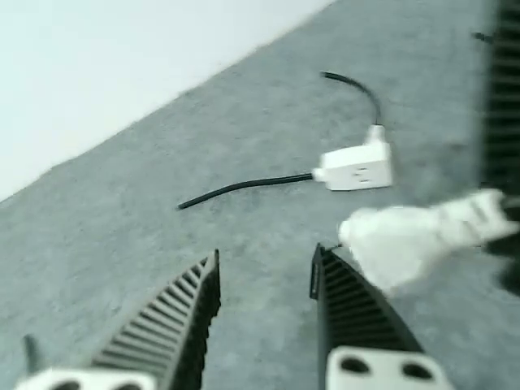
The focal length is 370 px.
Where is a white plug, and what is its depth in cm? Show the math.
Location: (361, 166)
Edges: (320, 161), (390, 155)
Size in pixels = sqrt((390 - 320)^2 + (161 - 155)^2) = 70 px
True size ≈ 5.2 cm
Distance from the camera = focal length * true size / size in pixels = 370 * 5.2 / 70 = 27.5 cm
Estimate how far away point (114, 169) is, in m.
0.422
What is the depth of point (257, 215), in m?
0.310
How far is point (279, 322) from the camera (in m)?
0.245
